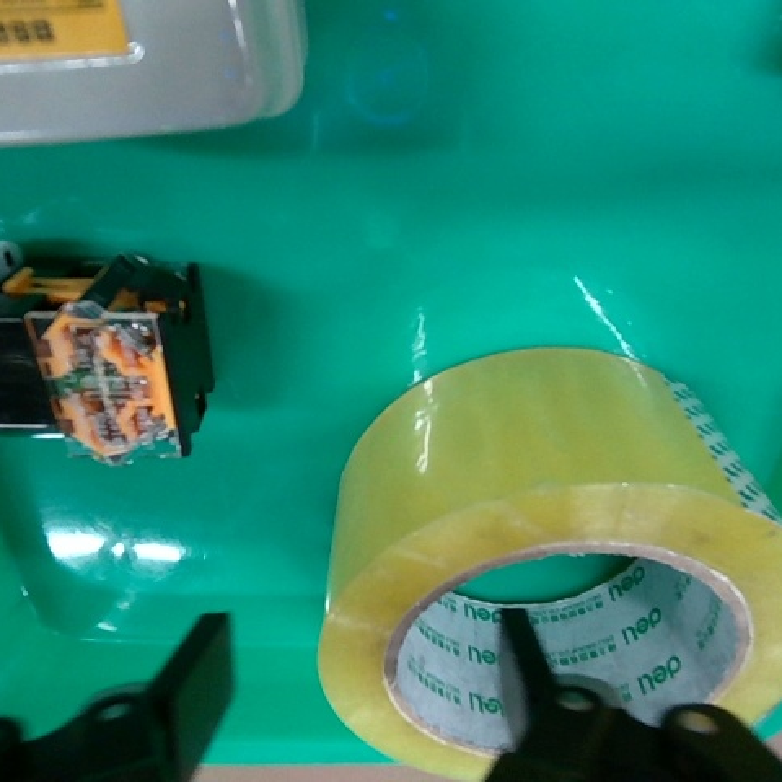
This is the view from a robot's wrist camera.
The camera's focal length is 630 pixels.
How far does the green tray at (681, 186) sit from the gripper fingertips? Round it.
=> 0.13 m
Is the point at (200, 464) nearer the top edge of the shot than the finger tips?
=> yes
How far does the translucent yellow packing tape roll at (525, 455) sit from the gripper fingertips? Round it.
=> 0.07 m
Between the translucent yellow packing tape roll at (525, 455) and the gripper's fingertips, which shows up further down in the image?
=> the gripper's fingertips
